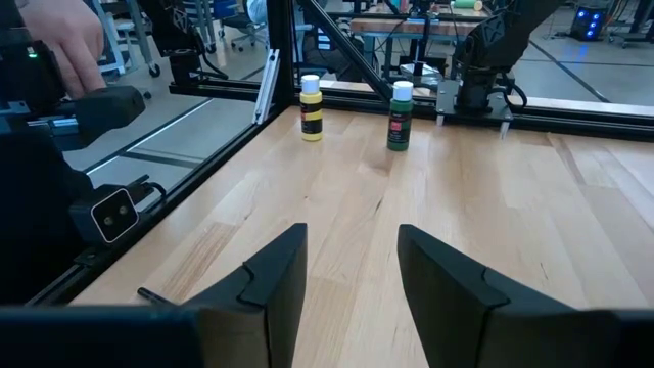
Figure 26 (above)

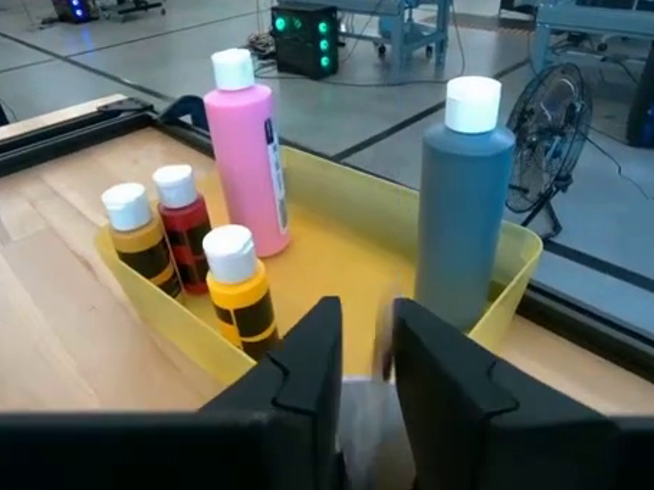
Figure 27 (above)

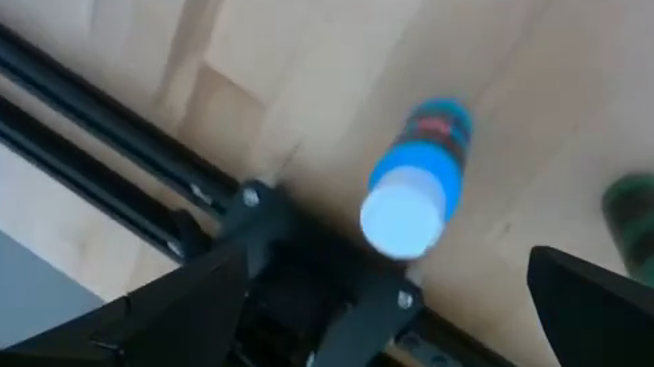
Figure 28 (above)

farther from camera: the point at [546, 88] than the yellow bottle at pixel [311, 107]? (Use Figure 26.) Yep.
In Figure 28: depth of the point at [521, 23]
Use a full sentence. The camera is separated from the point at [521, 23] by 0.194 meters.
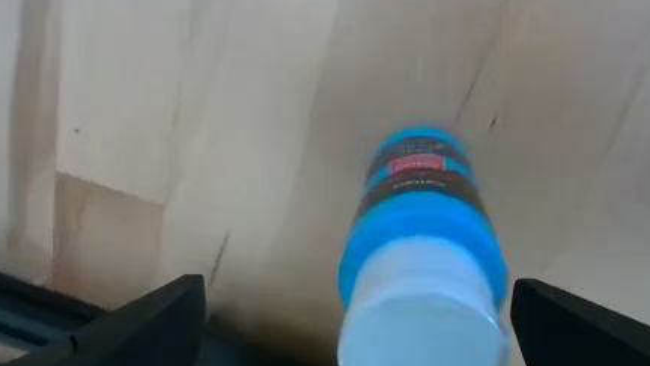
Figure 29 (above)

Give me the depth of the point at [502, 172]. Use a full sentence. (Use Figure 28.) Seen from the camera, the point at [502, 172] lies at a depth of 0.225 meters.
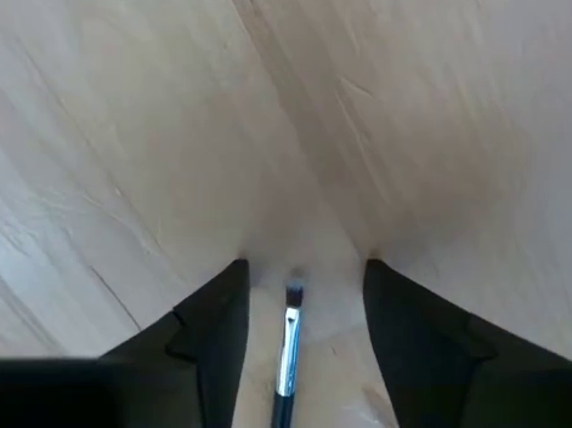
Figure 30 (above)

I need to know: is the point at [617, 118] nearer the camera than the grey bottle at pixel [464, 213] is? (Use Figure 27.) Nope.
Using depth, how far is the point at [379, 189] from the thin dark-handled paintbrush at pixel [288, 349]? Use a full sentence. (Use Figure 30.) Taking depth into account, the point at [379, 189] and the thin dark-handled paintbrush at pixel [288, 349] are 0.048 meters apart.
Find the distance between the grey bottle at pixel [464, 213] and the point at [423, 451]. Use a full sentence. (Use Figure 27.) The estimated distance from the point at [423, 451] to the grey bottle at pixel [464, 213] is 0.193 meters.
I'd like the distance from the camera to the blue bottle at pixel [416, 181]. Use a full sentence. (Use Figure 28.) The image puts the blue bottle at pixel [416, 181] at a depth of 0.148 meters.
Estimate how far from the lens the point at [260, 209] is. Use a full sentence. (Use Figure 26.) By my estimate, the point at [260, 209] is 0.387 meters from the camera.
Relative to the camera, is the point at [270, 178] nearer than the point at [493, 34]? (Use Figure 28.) Nope.
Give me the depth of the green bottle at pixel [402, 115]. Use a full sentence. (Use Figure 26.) The camera's distance to the green bottle at pixel [402, 115] comes out to 0.479 meters.
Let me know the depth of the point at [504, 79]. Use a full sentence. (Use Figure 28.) By my estimate, the point at [504, 79] is 0.206 meters from the camera.
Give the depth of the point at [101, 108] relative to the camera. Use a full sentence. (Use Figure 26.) Relative to the camera, the point at [101, 108] sits at a depth of 0.275 meters.
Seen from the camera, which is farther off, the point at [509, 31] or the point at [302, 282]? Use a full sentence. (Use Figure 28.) Between the point at [509, 31] and the point at [302, 282], the object deeper in the scene is the point at [302, 282].
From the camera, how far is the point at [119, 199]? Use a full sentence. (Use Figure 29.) The image puts the point at [119, 199] at a depth of 0.190 meters.
